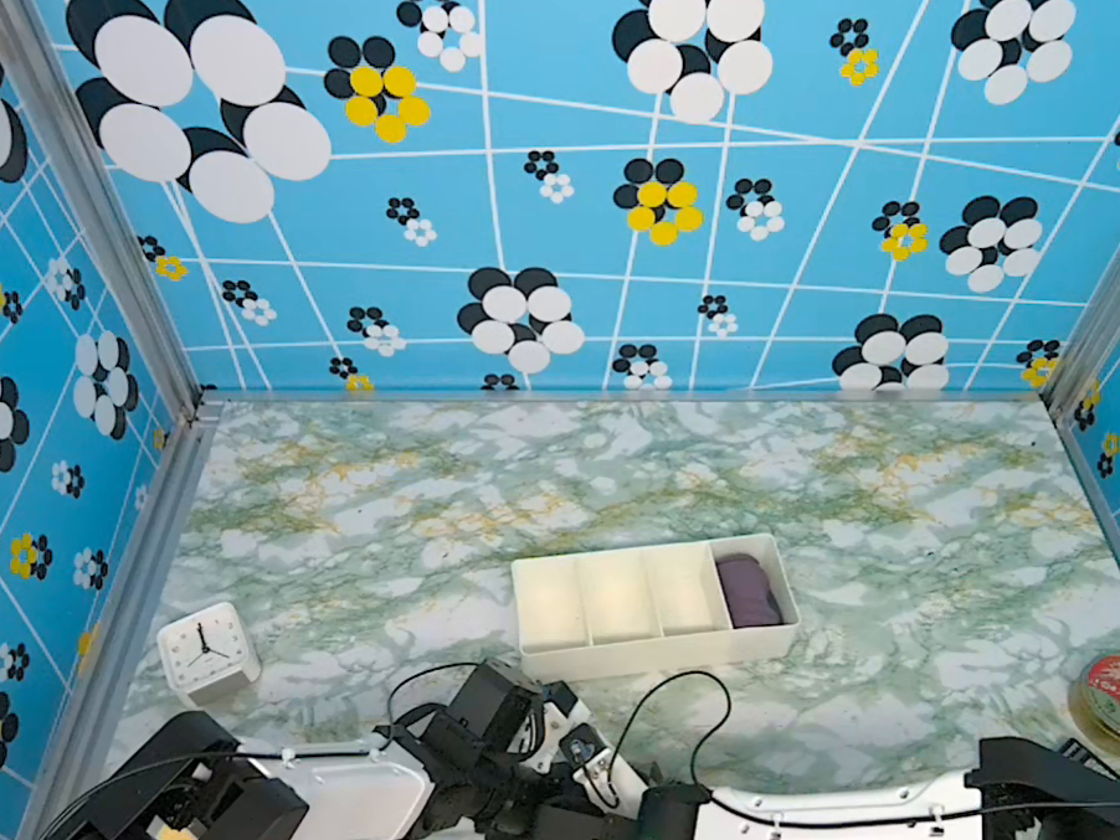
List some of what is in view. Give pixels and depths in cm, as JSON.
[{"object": "purple rolled sock", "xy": [748, 591], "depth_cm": 97.0}]
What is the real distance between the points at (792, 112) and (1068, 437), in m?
0.621
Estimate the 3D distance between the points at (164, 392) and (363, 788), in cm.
82.3
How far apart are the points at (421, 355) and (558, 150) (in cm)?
34.9
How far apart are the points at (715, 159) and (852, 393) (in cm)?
41.0
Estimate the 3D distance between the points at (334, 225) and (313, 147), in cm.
10.0
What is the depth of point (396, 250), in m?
1.092
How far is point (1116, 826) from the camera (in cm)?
46.7
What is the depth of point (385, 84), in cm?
94.2
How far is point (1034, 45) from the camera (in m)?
0.906
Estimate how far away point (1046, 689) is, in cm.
96.2
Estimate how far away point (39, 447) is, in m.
0.949
